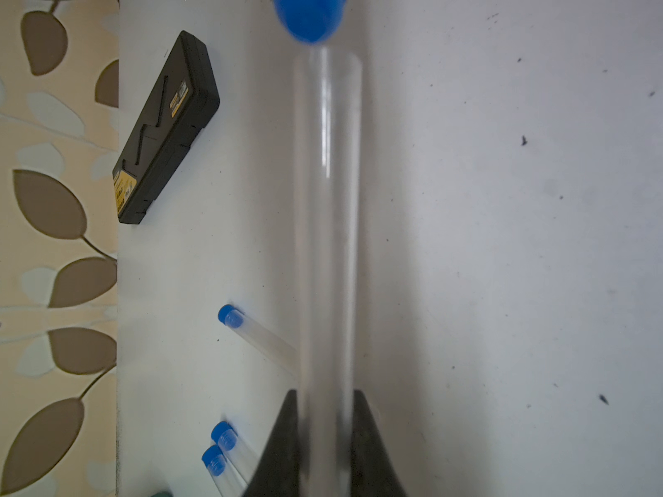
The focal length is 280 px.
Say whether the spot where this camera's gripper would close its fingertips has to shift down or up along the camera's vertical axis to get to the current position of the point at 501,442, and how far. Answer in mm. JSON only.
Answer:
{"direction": "down", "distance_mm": 32}

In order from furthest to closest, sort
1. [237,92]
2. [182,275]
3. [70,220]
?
[70,220], [182,275], [237,92]

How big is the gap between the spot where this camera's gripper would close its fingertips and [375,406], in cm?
8.4

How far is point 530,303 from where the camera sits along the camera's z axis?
12.2 cm

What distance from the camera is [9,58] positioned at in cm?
41.4

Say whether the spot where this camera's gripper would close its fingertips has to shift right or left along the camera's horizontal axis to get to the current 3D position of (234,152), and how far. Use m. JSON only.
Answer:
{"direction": "left", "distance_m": 0.091}

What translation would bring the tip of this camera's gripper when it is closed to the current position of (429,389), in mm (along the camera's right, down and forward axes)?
(53, 19, 52)

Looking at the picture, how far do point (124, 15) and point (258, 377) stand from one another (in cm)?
63.1

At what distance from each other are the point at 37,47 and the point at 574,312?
0.74 metres

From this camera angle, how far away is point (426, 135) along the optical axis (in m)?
0.15

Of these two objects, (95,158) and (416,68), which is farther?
(95,158)

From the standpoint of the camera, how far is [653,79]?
103 millimetres

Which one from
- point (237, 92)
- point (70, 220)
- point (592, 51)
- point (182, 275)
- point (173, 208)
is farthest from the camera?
point (70, 220)

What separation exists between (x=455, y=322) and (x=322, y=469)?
0.10 m

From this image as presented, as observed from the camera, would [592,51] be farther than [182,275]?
No

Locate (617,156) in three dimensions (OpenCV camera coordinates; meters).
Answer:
(0.108, -0.033, 0.108)

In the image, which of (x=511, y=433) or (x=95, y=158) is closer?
(x=511, y=433)

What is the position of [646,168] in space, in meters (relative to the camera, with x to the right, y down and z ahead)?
(0.114, -0.027, 0.103)

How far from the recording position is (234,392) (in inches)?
9.84

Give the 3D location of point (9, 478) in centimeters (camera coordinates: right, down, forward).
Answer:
(-44.1, 29.5, 37.0)

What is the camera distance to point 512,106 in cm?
12.8

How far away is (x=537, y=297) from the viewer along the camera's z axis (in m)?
0.12

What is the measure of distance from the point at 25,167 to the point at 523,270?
63.9 centimetres

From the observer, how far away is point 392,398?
15.9cm

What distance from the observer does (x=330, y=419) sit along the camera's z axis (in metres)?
0.08

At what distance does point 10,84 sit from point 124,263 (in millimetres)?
303

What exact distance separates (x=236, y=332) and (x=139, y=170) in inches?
9.82
